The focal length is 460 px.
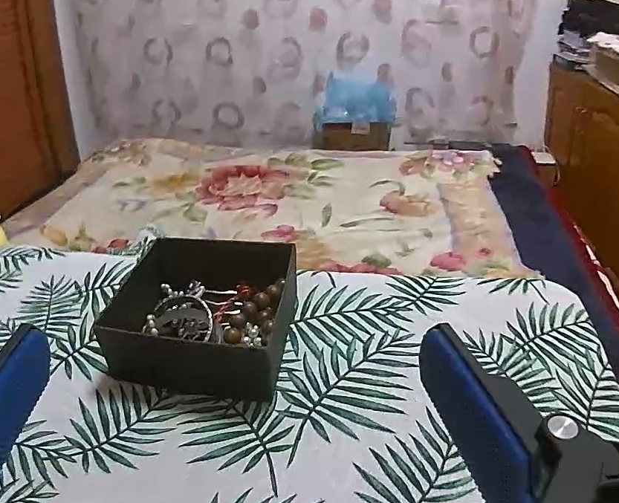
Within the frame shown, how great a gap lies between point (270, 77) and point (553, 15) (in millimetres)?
1457

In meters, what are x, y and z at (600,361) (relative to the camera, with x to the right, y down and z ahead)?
(0.247, 0.097, 0.321)

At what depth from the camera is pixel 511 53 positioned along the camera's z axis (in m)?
1.874

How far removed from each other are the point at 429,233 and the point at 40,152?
1.196 m

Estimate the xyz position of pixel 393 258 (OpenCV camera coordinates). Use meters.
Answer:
(0.178, 0.017, 0.959)

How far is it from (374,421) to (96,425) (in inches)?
7.62

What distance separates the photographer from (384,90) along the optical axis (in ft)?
6.626

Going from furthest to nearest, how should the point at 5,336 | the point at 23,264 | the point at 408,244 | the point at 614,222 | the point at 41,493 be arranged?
1. the point at 614,222
2. the point at 408,244
3. the point at 23,264
4. the point at 5,336
5. the point at 41,493

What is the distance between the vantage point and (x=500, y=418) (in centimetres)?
8.0

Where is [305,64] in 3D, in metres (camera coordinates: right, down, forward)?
(0.000, -0.874, 2.032)

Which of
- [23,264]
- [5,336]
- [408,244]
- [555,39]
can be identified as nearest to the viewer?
[5,336]

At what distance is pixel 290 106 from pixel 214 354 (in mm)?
2003

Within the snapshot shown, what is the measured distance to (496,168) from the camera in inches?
52.72

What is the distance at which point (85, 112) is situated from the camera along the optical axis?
2197 millimetres

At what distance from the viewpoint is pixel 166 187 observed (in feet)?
4.221

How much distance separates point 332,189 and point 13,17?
109.7 centimetres

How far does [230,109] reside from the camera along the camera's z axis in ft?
7.076

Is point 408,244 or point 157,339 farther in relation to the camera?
point 408,244

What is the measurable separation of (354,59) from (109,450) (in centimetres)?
205.7

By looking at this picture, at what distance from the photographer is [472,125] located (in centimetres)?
206.7

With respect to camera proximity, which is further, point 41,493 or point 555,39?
point 555,39

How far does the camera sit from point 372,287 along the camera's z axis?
0.418 meters

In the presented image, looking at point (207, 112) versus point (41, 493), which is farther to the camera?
point (207, 112)
